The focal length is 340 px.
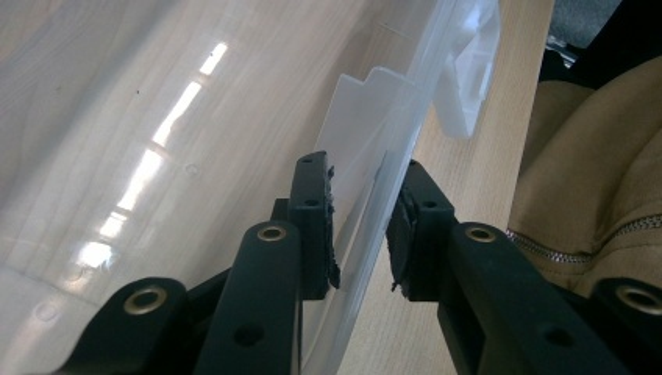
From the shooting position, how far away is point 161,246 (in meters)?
0.158

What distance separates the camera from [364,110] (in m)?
0.089

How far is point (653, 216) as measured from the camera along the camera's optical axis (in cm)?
15.6

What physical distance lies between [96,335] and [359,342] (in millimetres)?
132

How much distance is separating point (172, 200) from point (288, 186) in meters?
0.057

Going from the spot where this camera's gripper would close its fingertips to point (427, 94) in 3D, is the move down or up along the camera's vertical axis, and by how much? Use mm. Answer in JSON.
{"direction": "up", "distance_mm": 25}

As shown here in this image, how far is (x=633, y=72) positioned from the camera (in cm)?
25.0

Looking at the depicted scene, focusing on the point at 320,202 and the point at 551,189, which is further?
the point at 551,189

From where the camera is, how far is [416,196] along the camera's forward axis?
0.260 feet

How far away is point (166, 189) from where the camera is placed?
0.166 metres

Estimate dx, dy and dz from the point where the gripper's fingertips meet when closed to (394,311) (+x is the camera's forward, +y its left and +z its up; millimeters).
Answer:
(57, -22, -60)

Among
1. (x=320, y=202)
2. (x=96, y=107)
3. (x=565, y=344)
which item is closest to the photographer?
(x=565, y=344)

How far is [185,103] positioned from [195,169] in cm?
3.8

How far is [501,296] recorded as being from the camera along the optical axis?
0.053 metres

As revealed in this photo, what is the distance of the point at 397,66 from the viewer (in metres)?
0.215

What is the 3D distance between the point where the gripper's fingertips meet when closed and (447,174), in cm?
10.5

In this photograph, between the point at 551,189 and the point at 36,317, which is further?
the point at 551,189

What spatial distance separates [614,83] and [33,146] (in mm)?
369

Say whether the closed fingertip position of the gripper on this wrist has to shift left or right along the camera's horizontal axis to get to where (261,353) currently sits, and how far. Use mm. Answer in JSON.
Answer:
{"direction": "left", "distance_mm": 19}

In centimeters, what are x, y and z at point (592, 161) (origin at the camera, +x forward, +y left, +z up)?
(22.4, -17.4, 1.7)

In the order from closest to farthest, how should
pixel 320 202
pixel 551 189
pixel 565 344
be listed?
1. pixel 565 344
2. pixel 320 202
3. pixel 551 189

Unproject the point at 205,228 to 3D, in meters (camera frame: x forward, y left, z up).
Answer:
(0.164, 0.061, -0.020)

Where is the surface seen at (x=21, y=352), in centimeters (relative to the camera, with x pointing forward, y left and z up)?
(13.7, 12.6, -6.7)

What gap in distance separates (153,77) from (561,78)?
0.362 meters

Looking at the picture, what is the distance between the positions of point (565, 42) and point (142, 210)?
4.835 ft

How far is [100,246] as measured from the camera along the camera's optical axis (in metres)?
0.153

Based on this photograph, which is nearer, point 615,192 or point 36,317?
point 36,317
